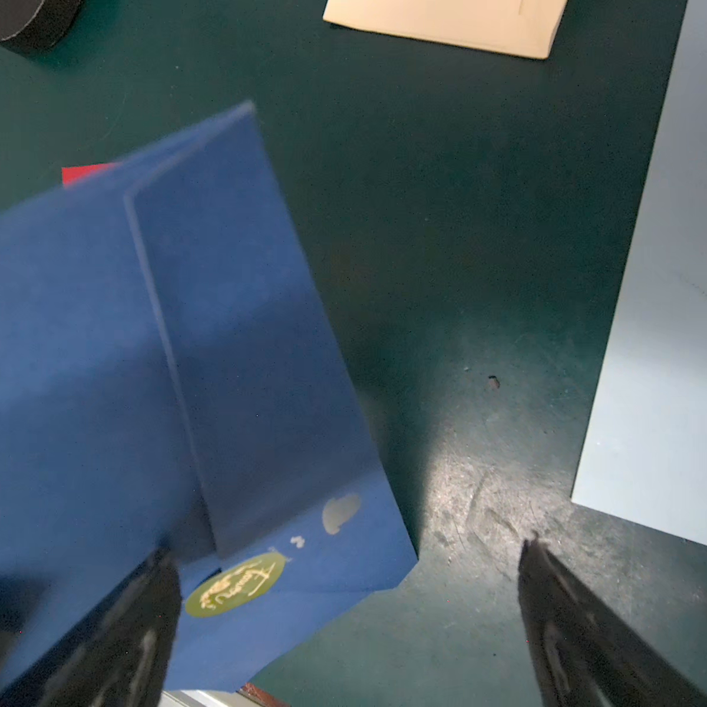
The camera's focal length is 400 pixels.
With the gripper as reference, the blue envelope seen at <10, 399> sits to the left.
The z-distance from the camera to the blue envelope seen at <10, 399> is 63 millimetres.
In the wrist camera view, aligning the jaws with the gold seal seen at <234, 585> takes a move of 34 millimetres to the left and 30 millimetres down.
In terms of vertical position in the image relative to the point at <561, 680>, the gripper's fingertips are further up.
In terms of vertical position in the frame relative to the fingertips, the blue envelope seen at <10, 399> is further up.
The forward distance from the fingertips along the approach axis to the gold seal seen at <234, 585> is 17 millimetres.
